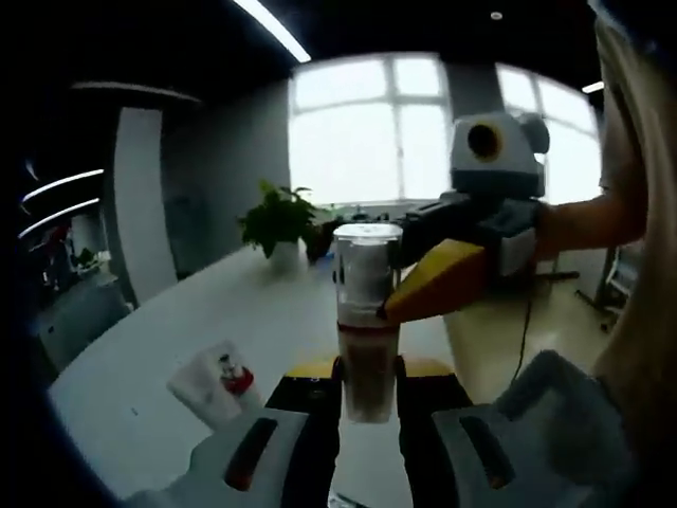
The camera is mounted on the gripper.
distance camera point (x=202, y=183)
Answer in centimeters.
approximately 223.9 cm
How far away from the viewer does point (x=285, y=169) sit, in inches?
approximately 85.3 in
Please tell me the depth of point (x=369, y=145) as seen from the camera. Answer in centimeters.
approximately 203.8 cm
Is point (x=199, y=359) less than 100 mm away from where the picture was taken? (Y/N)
N
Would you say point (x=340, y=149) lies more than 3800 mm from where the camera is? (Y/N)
N
